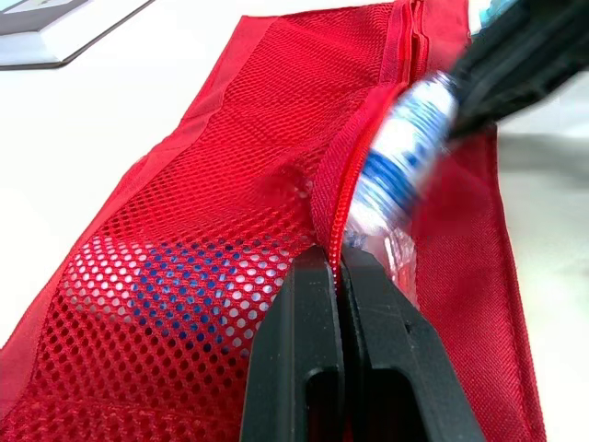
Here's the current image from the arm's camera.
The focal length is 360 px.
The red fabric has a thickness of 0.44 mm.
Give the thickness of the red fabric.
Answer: The red fabric is 0.44 mm thick.
The spot at pixel [483, 157]: less than 12 inches from camera? (yes/no)
Answer: yes
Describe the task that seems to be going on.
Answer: One gripper holds the edge of a red mesh pouch while another moves a blue and white item at its opening.
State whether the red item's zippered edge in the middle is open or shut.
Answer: The zippered edge is open.
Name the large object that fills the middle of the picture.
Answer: It is a red mesh pouch with a zipper.
